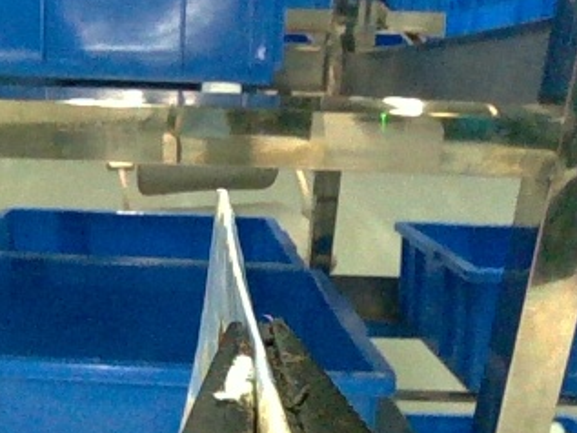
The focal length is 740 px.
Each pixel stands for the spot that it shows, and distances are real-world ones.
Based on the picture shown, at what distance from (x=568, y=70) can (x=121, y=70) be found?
16.44 inches

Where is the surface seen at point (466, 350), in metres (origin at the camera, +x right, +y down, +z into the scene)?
(0.232, 0.176, 1.021)

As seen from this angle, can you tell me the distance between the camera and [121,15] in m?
0.693

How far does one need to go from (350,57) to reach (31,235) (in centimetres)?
59.5

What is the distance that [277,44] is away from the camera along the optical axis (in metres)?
0.721

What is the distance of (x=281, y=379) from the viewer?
87 mm

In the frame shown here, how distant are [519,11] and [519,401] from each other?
536 millimetres

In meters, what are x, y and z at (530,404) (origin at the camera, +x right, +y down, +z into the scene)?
(0.160, 0.126, 0.525)

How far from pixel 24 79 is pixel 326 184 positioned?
0.565m

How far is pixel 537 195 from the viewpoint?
1.574 ft

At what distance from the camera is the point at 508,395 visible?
521 mm

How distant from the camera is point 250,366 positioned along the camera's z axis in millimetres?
89

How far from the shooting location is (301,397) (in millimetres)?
83

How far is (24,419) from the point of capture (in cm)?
57.3

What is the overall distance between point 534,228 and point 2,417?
0.419 metres

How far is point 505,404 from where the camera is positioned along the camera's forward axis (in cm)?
52.4

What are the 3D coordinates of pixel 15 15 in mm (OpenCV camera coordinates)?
(-265, -197, 681)
